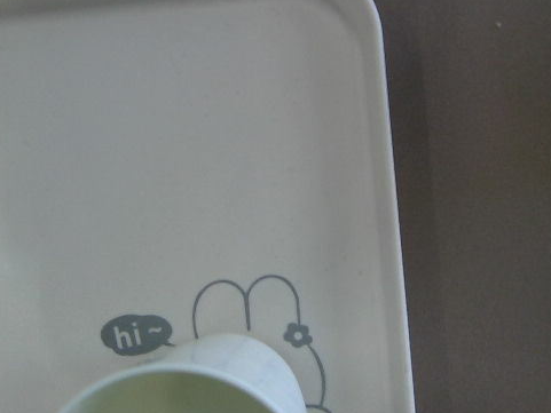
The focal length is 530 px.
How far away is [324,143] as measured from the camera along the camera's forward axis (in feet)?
0.675

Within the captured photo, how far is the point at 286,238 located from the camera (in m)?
0.208

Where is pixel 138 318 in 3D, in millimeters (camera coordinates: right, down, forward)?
(-55, 45, 213)

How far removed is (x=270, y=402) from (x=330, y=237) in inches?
2.53

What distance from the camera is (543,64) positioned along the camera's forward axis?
20.3cm

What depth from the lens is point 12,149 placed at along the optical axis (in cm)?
21.2

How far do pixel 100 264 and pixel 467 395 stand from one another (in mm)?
153

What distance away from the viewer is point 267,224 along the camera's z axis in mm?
209

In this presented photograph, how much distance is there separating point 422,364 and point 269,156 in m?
0.100

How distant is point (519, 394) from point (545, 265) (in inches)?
1.98

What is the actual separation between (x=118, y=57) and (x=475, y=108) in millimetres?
142

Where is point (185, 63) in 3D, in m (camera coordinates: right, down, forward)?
(-0.036, -0.057, 0.207)

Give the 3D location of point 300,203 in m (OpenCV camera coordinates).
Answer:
(0.010, -0.001, 0.208)

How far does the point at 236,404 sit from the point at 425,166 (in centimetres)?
11.8

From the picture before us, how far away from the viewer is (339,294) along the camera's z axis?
20.9 centimetres

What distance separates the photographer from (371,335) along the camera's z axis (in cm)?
20.9

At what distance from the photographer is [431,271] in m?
0.208

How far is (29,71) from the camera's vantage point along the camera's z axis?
210mm
